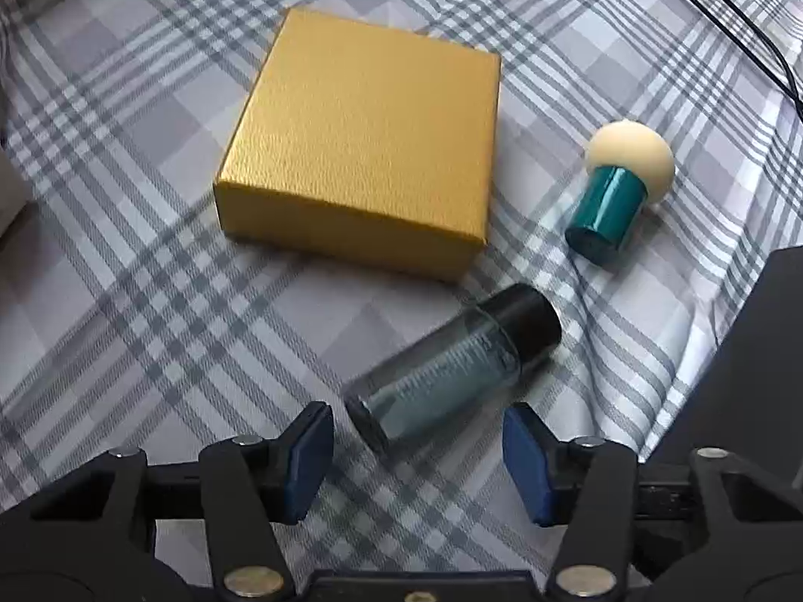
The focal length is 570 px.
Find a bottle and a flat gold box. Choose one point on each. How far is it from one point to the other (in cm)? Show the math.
Bottle: pixel (455, 365), depth: about 16.1 cm
Flat gold box: pixel (363, 131), depth: about 17.7 cm
Gap across the image: about 7.7 cm
Depth gap = 17.7 - 16.1 = 1.6 cm
Straight-line distance = sqrt(gap across the image^2 + depth gap^2) = sqrt(7.7^2 + 1.6^2) = 7.9 cm
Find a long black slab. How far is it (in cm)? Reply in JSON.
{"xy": [795, 350], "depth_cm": 17.6}
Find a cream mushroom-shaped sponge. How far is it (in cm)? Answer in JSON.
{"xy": [621, 185], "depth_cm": 20.5}
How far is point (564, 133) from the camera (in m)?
0.243
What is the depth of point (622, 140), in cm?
20.7
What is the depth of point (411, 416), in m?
0.154
